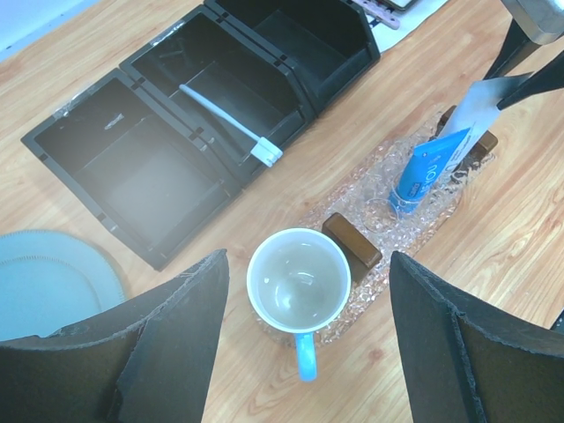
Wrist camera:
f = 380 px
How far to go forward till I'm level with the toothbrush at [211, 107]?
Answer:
approximately 29.3 cm
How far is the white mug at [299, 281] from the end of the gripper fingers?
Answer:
approximately 24.4 cm
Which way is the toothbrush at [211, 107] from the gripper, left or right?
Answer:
left
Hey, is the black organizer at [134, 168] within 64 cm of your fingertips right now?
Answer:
yes
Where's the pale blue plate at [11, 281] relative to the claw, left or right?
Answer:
left
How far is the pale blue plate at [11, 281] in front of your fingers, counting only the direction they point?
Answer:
approximately 11.0 cm
